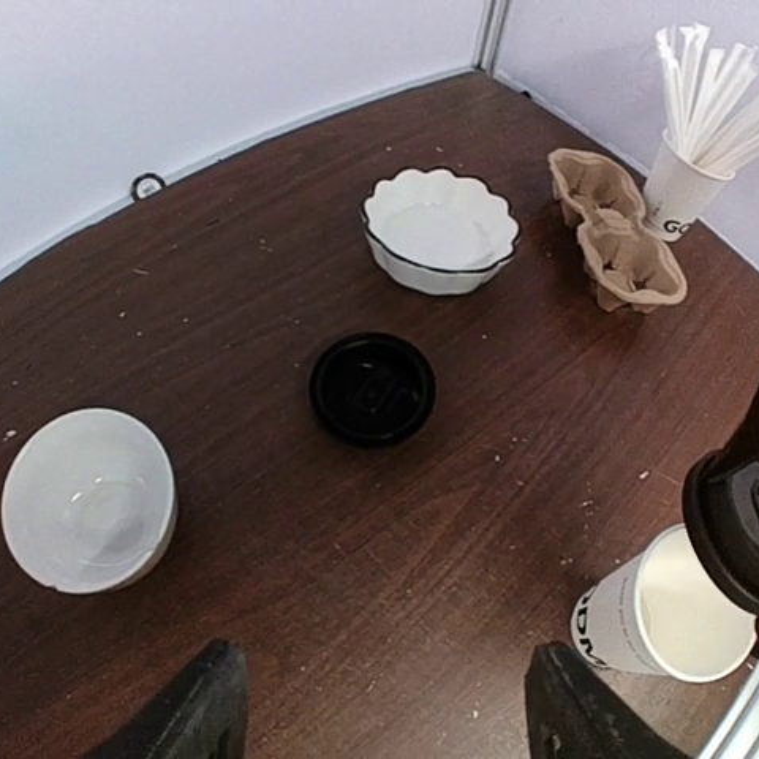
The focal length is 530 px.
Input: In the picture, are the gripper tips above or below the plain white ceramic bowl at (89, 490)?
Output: below
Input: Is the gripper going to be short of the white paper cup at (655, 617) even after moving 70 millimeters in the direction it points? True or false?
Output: true
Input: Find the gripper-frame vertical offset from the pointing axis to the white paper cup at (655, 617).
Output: down: 126 millimeters
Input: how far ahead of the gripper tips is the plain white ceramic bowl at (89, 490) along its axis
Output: 198 millimeters
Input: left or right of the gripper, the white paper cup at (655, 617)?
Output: right
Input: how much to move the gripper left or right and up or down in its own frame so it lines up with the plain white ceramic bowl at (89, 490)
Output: left: 200 millimeters, then down: 103 millimeters
